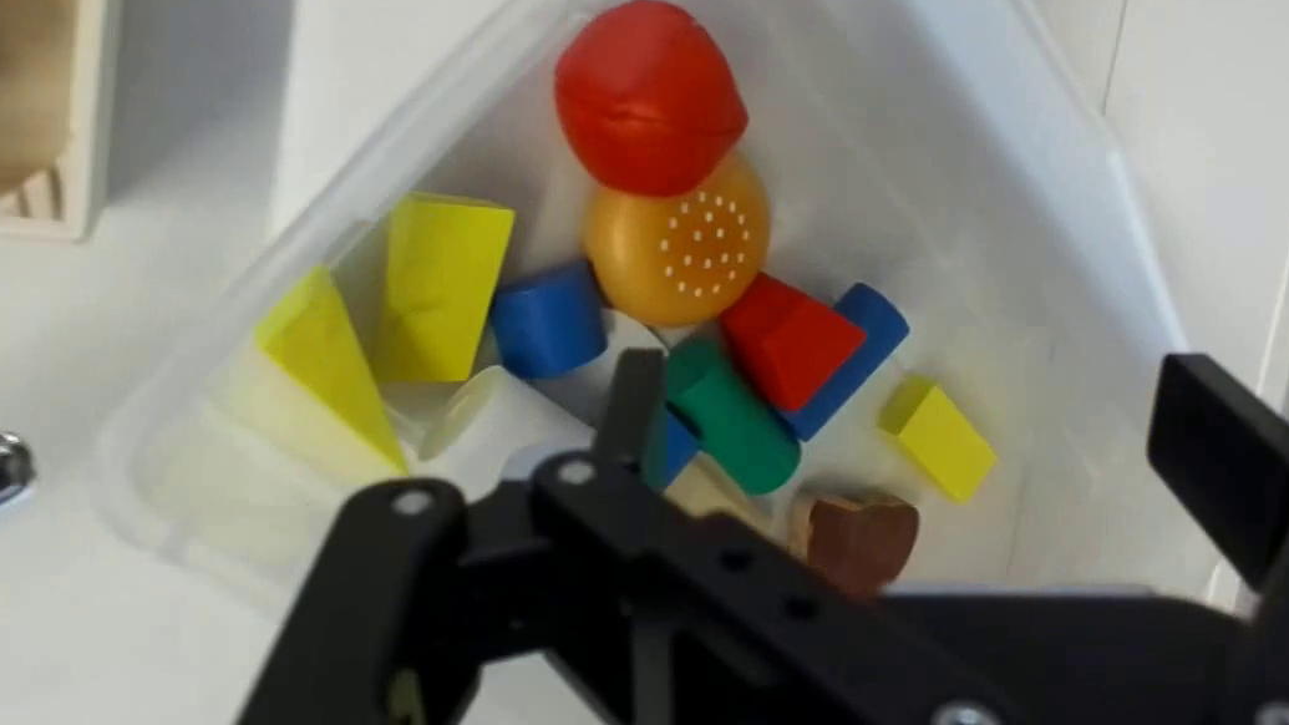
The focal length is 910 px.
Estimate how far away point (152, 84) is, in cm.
24.5
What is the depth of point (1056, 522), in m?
0.48
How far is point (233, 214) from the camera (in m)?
0.26
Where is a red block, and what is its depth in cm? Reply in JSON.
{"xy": [791, 336], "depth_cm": 32.1}
